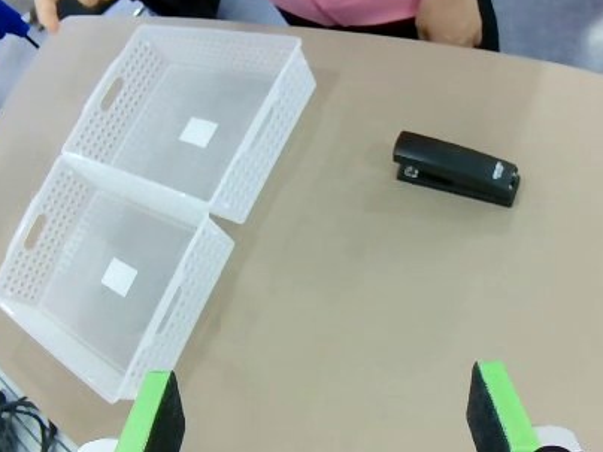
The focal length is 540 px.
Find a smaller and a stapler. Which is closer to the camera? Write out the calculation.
Smaller: at (285, 81), depth ≈ 56.3 cm
Stapler: at (454, 167), depth ≈ 46.8 cm
Comparison: 46.8 < 56.3
Closer: stapler
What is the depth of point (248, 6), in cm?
219.2
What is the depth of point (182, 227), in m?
0.621
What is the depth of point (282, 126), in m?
0.592
